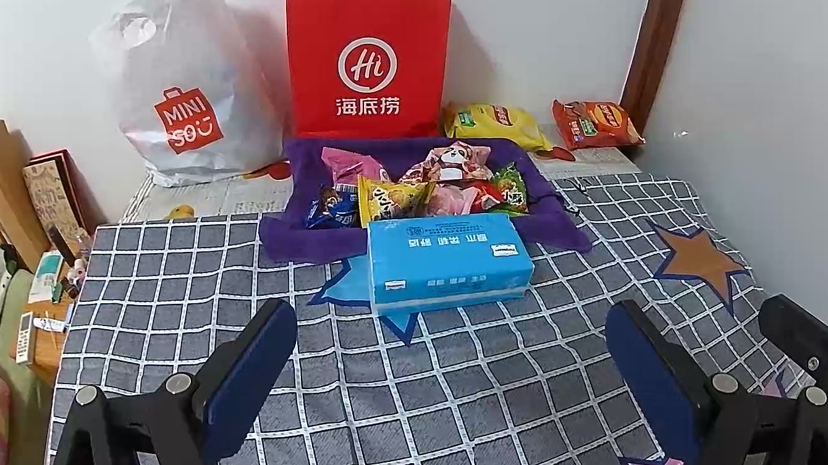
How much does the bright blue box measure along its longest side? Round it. 15 centimeters
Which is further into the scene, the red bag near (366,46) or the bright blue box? The red bag
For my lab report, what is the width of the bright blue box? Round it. 9 centimeters
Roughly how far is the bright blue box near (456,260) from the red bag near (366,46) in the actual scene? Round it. 33 centimeters
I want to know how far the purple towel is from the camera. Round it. 38 centimeters
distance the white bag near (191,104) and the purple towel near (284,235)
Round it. 25 centimeters
